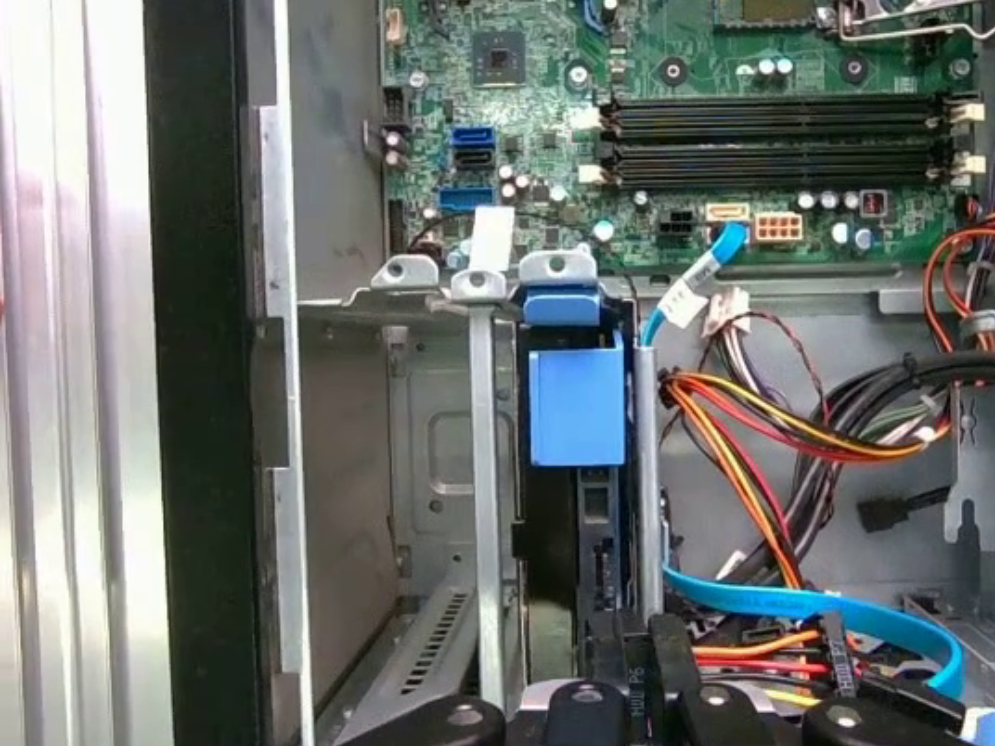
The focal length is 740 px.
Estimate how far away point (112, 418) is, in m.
0.327
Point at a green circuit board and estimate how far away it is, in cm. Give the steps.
Position in the image: (516, 13)
Opposite edges: (387, 89), (971, 89)
Span in pixels = 971 - 387 = 584 px
Actual span ≈ 24.2 cm
Depth = focal length · actual span / span in pixels = 740 · 24.2 / 584 = 30.7 cm
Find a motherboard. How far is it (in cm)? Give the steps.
Position in the image: (628, 75)
Opposite edges: (385, 89), (973, 89)
Span in pixels = 973 - 385 = 588 px
Actual span ≈ 24.4 cm
Depth = focal length · actual span / span in pixels = 740 · 24.4 / 588 = 30.7 cm
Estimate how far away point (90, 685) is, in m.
0.330
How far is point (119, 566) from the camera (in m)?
0.329
